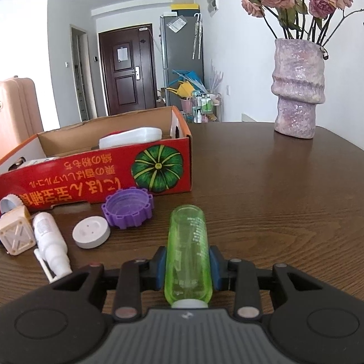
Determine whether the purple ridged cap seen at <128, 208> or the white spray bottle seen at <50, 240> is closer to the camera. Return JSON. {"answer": "white spray bottle"}
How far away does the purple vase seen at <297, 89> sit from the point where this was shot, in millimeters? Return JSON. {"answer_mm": 382}
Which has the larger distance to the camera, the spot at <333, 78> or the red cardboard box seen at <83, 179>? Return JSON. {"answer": "spot at <333, 78>"}
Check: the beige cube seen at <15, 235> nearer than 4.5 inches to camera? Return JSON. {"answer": false}
